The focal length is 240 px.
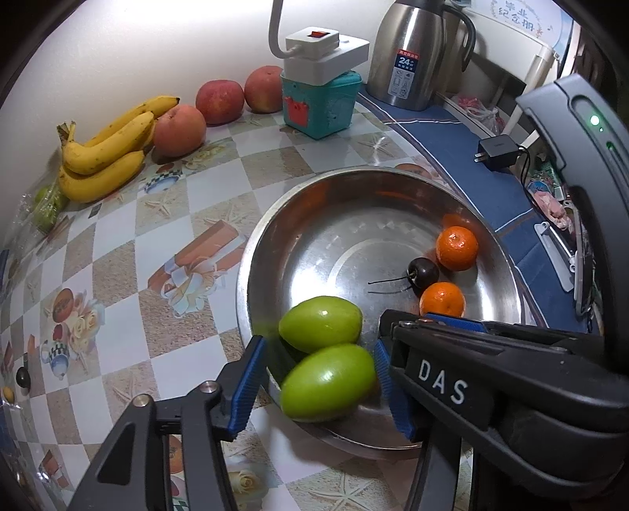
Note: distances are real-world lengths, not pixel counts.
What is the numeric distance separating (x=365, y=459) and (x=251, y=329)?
4.81 inches

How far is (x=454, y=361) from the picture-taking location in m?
0.049

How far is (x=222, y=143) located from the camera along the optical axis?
258mm

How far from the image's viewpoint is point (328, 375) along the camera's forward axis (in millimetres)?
114

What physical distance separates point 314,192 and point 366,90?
35.1cm

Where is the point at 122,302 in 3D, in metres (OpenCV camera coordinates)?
(-0.179, 0.023, 0.166)

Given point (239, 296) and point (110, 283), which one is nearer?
point (239, 296)

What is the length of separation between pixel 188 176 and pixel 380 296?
9.44 inches

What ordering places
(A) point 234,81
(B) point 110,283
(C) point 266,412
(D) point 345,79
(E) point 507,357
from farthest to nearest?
1. (A) point 234,81
2. (D) point 345,79
3. (B) point 110,283
4. (C) point 266,412
5. (E) point 507,357

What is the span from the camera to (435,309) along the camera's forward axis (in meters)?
0.157

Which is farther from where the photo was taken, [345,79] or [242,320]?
[345,79]

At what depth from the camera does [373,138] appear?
0.912ft

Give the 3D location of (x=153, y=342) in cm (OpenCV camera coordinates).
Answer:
(-13.3, 5.3, 15.7)

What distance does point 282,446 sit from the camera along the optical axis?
136 millimetres

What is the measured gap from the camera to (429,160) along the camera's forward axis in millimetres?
270

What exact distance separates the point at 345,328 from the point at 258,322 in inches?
2.13

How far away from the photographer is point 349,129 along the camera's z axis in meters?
0.285

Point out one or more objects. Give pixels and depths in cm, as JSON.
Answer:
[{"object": "blurred green fruit", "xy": [328, 383], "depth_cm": 11.2}, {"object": "steel bowl", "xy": [275, 244], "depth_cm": 17.6}]
